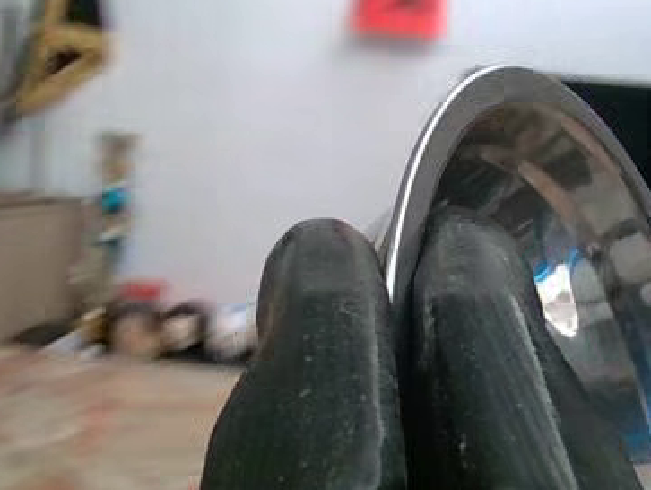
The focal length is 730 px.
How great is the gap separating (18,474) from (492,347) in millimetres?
675

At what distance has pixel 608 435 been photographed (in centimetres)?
6.6

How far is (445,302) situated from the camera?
2.97 inches

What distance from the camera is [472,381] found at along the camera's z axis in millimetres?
65

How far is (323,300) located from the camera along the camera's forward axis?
7.4cm

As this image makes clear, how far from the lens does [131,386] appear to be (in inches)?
35.39

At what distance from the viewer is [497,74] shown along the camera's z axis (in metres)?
0.134

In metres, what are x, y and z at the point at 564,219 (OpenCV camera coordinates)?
(0.062, -0.007, 0.188)

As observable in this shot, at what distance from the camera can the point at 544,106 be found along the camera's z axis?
0.501 ft

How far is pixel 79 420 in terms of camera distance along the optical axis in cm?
79.1

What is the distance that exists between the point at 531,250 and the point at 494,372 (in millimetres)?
128

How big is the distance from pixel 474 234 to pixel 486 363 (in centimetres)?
2.8

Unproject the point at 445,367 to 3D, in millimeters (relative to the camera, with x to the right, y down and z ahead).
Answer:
(11, 11, 68)

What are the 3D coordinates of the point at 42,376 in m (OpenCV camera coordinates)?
(-0.349, 0.161, 0.911)

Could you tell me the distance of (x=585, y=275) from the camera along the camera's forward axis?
0.645 feet
